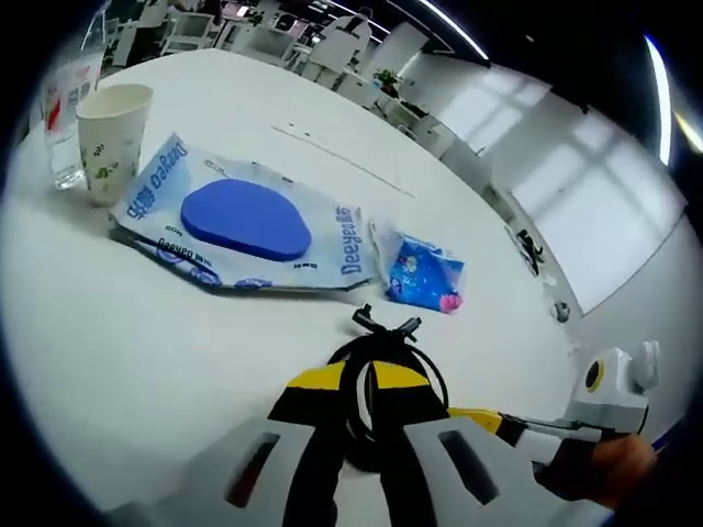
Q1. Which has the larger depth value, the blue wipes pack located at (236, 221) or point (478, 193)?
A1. Point (478, 193).

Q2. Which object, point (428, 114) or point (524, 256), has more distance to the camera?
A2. Point (428, 114).

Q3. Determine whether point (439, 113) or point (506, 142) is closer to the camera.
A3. Point (506, 142).

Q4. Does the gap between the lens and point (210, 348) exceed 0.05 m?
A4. Yes.

